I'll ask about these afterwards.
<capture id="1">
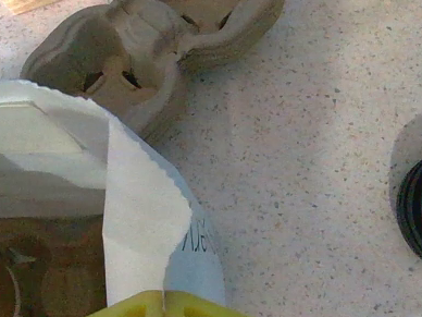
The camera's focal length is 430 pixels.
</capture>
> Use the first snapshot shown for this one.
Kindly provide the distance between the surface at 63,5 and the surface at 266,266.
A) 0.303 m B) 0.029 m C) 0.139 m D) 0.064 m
A
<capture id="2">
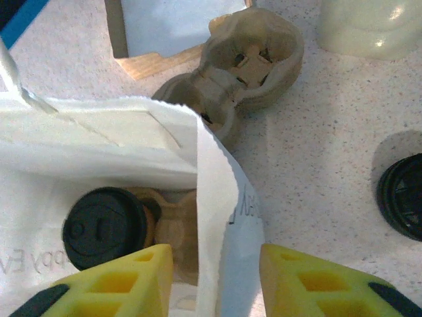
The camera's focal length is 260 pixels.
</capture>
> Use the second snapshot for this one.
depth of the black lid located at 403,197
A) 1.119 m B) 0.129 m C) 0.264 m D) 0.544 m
C
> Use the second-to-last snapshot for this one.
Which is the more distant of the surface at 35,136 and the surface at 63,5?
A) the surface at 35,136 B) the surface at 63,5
B
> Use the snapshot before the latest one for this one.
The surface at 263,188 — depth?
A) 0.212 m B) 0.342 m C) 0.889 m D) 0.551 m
B
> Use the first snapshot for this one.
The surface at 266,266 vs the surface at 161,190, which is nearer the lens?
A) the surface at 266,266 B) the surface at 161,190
B
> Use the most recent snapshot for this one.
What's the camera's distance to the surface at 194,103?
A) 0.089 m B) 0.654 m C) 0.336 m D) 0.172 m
C
